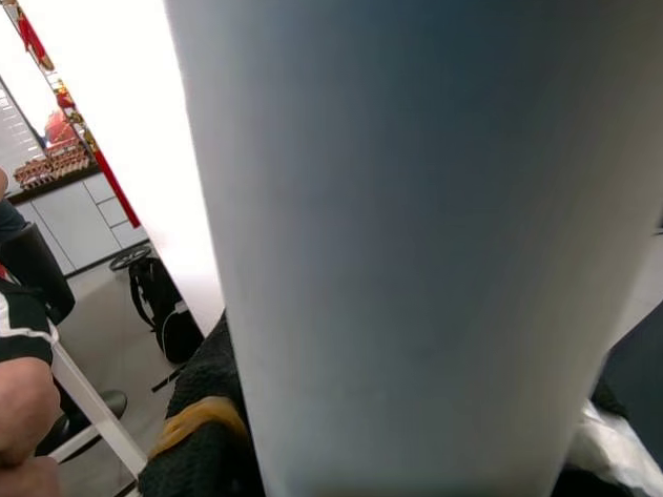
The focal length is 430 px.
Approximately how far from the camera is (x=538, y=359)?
0.054 metres

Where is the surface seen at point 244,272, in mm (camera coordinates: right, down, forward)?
(-12, 3, 57)

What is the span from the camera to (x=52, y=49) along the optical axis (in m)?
0.965

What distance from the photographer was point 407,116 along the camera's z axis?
43mm

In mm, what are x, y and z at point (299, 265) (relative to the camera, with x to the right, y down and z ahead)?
(-4, 2, 52)

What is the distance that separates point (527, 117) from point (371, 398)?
40mm

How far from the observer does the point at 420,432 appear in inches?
2.34

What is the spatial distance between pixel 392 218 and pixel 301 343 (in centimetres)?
2.2

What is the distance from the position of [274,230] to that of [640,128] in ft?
0.134

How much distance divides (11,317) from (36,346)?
0.073 m

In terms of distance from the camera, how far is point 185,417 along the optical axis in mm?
63

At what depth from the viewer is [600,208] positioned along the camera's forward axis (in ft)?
0.151

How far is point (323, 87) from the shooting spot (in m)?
0.044

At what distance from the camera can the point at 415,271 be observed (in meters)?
0.049

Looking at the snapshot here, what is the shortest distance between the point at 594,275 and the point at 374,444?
3.7cm

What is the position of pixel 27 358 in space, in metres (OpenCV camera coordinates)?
(-0.543, 0.197, 0.751)

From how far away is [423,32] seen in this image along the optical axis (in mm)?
41

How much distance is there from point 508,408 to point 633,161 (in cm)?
3.5
